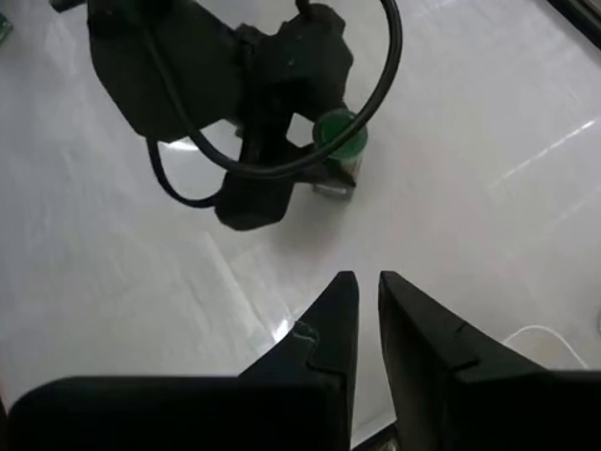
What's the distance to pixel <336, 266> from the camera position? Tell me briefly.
Depth: 40.4 centimetres.
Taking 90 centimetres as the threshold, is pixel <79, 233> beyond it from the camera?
no
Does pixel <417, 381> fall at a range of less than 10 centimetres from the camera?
yes
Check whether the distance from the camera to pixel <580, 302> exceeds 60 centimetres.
no
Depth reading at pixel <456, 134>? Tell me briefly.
Close to 42.4 centimetres.
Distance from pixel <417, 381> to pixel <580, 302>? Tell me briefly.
Estimated: 38.0 centimetres.
